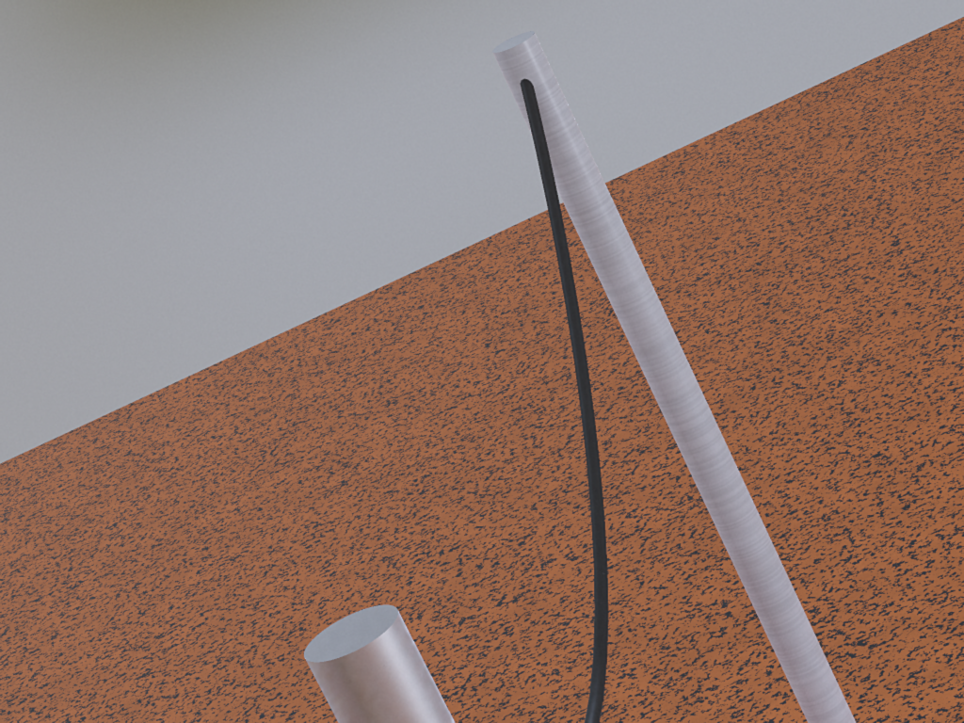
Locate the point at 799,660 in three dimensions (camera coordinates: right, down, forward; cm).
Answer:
(12.4, 11.7, 127.7)

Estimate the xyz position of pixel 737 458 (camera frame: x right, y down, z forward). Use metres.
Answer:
(0.317, 0.121, 4.042)

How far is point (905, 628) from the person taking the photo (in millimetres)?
3378

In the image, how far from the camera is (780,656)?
4.198 feet

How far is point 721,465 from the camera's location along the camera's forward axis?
1.253m

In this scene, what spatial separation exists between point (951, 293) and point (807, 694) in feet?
9.886

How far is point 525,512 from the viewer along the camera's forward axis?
13.794 feet

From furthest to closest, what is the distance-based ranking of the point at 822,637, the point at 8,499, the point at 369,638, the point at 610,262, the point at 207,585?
the point at 8,499 > the point at 207,585 > the point at 822,637 > the point at 610,262 > the point at 369,638

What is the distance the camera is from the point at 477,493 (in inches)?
171.41

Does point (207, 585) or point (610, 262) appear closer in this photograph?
point (610, 262)

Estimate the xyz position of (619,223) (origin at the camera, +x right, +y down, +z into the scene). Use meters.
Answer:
(0.052, -0.052, 1.227)

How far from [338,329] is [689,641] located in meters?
1.911

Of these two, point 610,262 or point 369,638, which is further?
point 610,262

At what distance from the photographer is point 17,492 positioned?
5.372 metres

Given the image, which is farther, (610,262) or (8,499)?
(8,499)

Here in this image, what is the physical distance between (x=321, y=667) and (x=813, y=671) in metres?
0.432

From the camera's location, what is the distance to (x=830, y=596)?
3.536 m

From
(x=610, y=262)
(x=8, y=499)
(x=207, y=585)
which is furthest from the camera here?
(x=8, y=499)

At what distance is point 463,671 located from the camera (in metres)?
3.805

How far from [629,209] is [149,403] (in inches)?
35.09

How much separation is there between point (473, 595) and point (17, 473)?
1661 millimetres

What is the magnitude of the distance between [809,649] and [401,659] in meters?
0.420

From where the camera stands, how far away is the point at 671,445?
419.0cm
